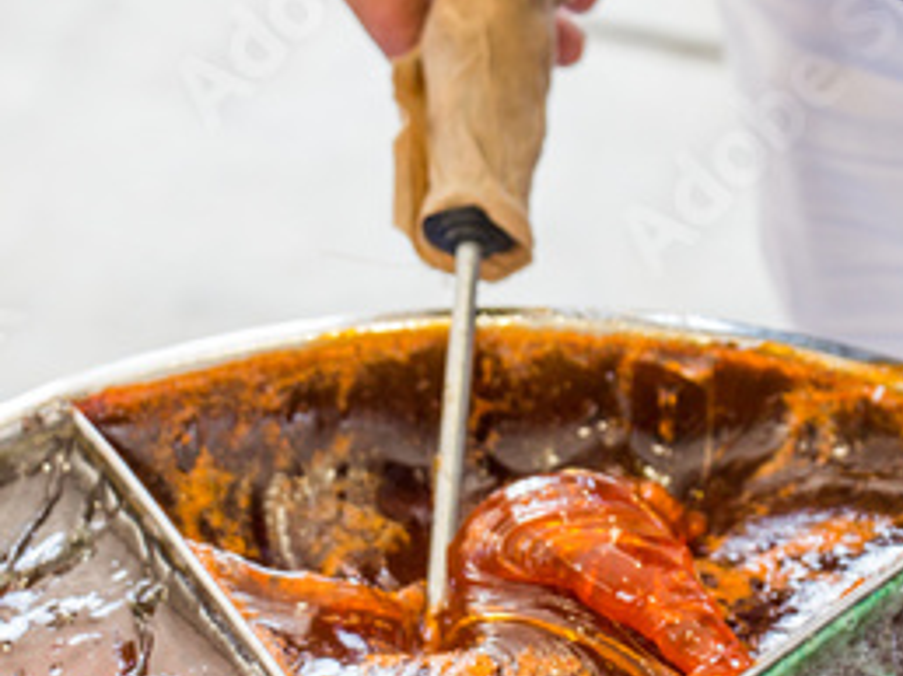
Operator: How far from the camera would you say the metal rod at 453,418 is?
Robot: 91.1 cm.
